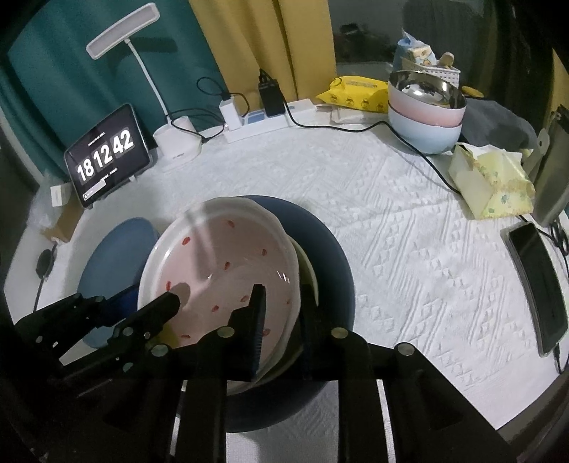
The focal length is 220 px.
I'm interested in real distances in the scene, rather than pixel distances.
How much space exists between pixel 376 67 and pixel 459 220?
1.998 ft

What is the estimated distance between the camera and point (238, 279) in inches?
6.31

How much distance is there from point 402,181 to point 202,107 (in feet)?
1.449

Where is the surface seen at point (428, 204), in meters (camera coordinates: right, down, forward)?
(0.174, -0.032, 0.217)

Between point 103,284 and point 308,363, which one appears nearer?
point 308,363

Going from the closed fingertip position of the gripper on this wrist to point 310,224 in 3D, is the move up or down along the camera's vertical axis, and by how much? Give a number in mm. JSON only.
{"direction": "up", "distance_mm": 41}

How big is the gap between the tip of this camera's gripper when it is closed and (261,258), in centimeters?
3.4

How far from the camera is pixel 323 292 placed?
0.117 m

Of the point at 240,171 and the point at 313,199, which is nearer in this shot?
the point at 313,199

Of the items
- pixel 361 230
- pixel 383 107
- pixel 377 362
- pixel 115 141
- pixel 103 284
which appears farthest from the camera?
pixel 115 141

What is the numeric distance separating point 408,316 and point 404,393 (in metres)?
0.137

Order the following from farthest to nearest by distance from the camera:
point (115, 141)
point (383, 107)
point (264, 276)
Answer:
point (115, 141), point (383, 107), point (264, 276)

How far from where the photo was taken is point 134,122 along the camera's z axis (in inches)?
14.67

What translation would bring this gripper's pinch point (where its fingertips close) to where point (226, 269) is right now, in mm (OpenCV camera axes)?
(-45, -7, 36)

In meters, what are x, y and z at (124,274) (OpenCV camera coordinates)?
(-0.227, 0.061, 0.251)

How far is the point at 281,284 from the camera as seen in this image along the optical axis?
5.56 inches

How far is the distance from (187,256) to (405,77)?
364 millimetres

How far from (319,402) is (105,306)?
17.7cm

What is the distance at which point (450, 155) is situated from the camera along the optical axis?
0.812 ft

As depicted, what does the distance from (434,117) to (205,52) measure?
1.486 feet

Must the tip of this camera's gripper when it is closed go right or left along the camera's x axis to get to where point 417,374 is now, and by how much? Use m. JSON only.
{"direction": "right", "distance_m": 0.045}

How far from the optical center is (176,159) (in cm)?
40.0

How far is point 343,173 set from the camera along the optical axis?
0.281 metres

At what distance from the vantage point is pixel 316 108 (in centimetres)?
39.2

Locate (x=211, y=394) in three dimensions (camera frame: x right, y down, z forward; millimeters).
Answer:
(-20, 46, 47)

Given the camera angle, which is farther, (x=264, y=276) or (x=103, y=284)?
(x=103, y=284)

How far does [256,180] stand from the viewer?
0.312 meters
